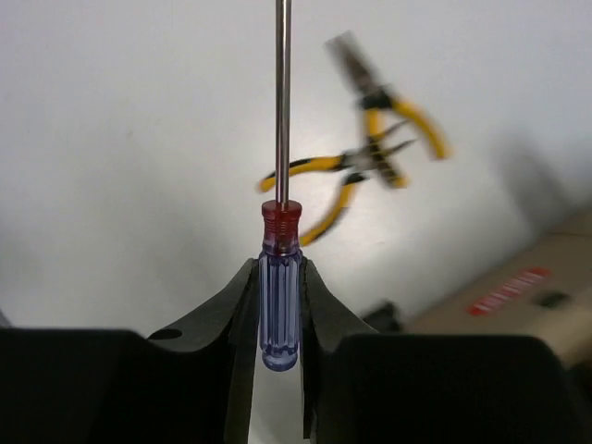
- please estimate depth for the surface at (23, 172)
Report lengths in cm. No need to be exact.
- approximately 34 cm
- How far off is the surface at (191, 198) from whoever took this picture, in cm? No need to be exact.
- approximately 35 cm
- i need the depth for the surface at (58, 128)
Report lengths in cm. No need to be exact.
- approximately 34 cm
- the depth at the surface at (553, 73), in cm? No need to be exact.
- approximately 36 cm
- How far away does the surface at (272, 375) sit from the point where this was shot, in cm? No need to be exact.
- approximately 37 cm
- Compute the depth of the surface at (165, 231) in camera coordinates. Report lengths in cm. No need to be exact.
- approximately 35 cm
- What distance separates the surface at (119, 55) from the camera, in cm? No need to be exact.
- approximately 34 cm
